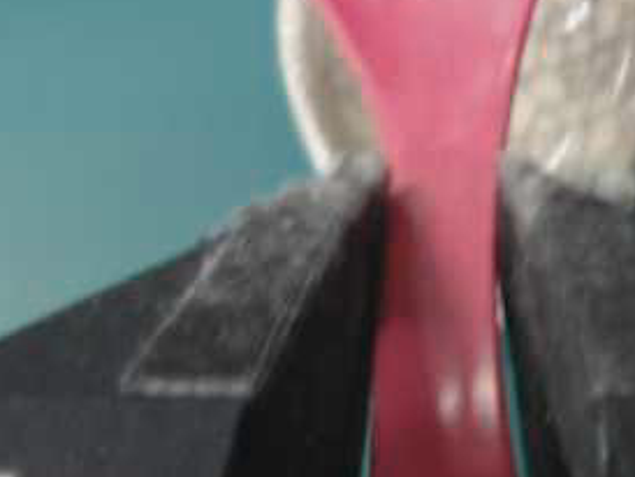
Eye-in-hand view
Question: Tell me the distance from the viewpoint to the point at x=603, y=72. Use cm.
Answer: Roughly 21.6 cm from the viewpoint.

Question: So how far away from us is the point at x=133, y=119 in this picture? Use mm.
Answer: Close to 257 mm.

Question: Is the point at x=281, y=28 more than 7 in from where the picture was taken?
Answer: yep

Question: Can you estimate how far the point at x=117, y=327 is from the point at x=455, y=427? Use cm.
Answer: 5.5 cm or so.

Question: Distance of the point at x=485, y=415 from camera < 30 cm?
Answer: yep

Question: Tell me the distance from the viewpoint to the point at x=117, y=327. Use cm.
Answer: Its depth is about 10.6 cm.

